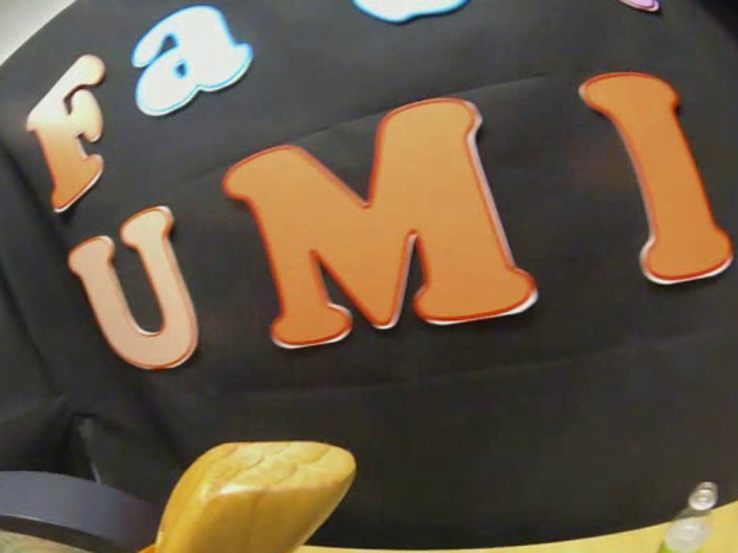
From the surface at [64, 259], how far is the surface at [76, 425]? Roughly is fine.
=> Straight line: 44 centimetres.
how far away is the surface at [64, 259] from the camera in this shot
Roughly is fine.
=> 71 centimetres, roughly.
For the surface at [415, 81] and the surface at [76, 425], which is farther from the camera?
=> The surface at [76, 425] is the farther one.
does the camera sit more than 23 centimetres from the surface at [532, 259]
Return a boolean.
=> True
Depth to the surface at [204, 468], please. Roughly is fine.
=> 8 centimetres.
